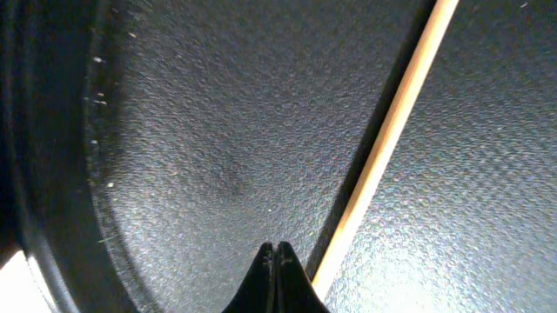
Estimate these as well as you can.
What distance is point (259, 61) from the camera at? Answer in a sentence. The distance from the camera to point (259, 61) is 10.2 centimetres.
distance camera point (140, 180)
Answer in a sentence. The z-distance from the camera to point (140, 180) is 11.0 centimetres.
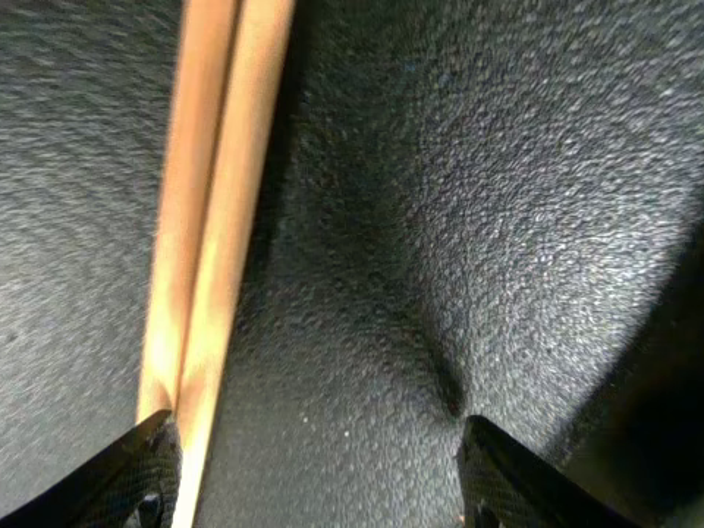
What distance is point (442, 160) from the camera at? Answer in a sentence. The distance from the camera to point (442, 160) is 8.0 centimetres.
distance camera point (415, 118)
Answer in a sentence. The z-distance from the camera to point (415, 118) is 7.7 centimetres.
